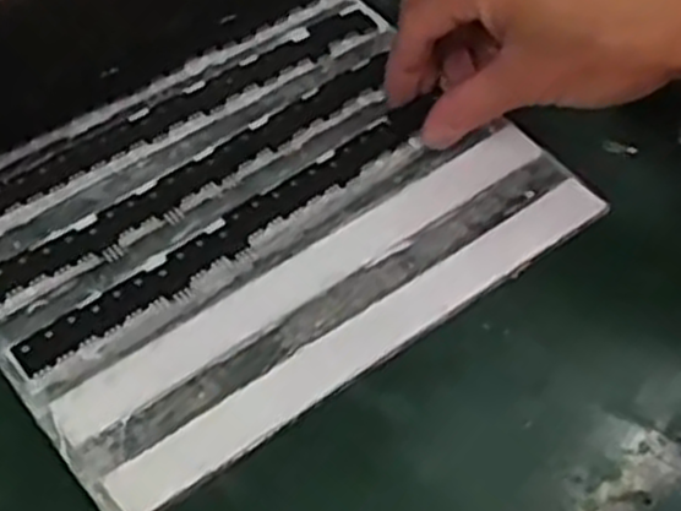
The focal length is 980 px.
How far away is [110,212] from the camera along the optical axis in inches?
15.78

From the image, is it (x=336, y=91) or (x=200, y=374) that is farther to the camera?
(x=336, y=91)

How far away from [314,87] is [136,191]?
0.104 meters

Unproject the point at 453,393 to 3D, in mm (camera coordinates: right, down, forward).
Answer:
(43, 52, 381)

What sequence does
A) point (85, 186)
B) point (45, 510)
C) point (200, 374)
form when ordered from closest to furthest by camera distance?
point (45, 510), point (200, 374), point (85, 186)

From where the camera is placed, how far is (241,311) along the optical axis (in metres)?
0.383

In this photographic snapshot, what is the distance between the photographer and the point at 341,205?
418mm

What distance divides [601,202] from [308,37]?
157 mm

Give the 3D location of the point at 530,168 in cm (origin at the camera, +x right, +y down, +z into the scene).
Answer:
(8.4, -3.9, 44.4)

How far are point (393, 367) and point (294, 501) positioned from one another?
0.221 feet

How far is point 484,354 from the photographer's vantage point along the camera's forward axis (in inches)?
15.43

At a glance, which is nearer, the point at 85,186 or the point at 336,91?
the point at 85,186

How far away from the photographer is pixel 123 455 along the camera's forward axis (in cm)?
34.7

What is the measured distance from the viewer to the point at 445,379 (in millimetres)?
384

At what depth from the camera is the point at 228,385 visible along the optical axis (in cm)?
36.7

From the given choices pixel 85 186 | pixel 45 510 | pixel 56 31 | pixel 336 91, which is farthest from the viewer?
pixel 56 31

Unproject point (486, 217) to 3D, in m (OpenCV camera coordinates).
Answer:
(0.062, -0.016, 0.425)

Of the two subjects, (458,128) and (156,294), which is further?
(458,128)

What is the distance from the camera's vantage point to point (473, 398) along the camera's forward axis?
0.381 metres

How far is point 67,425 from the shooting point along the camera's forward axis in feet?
1.148

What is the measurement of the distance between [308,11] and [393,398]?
20.9 centimetres

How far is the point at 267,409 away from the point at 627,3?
196 millimetres

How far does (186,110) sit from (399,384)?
157mm
